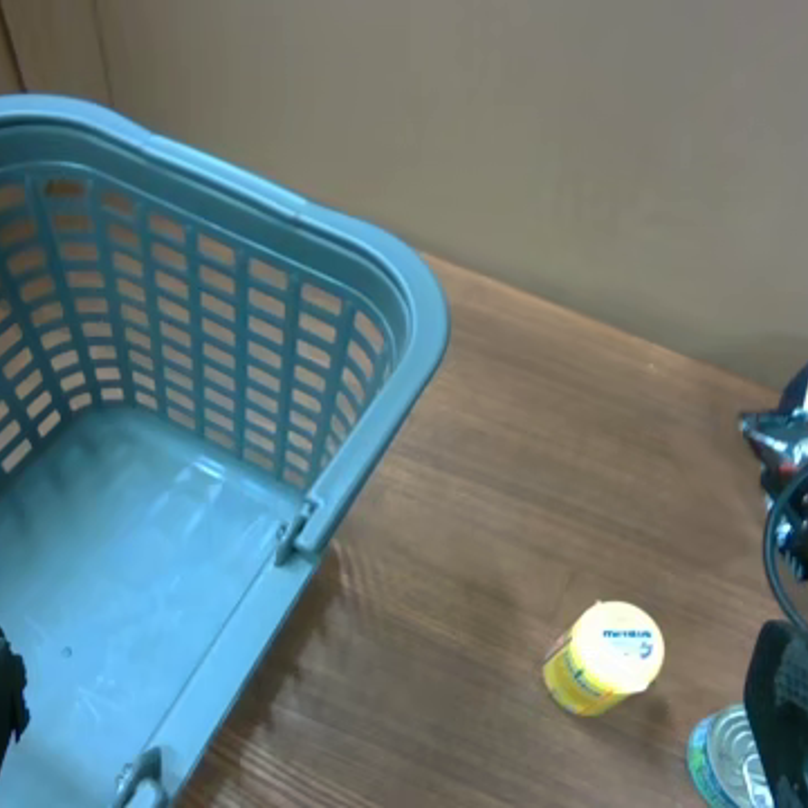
* **measured fingertip distance to the yellow can:** 40.8 cm
